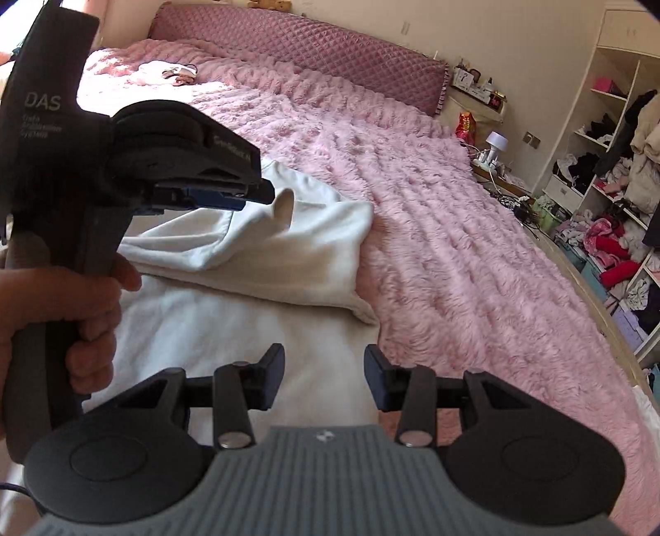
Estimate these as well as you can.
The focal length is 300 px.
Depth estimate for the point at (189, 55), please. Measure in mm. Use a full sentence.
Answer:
The estimated depth of the point at (189, 55) from the camera is 1232 mm.
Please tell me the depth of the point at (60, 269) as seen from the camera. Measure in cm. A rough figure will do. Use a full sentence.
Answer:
Looking through the camera, the point at (60, 269) is about 9 cm away.
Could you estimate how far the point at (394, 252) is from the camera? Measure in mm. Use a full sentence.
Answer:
Seen from the camera, the point at (394, 252) lies at a depth of 362 mm.
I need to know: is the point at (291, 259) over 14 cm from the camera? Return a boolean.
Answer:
True
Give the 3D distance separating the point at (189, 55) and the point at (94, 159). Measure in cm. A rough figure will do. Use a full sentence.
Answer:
The real-world distance between the point at (189, 55) and the point at (94, 159) is approximately 175 cm.
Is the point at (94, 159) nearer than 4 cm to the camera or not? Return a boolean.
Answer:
False
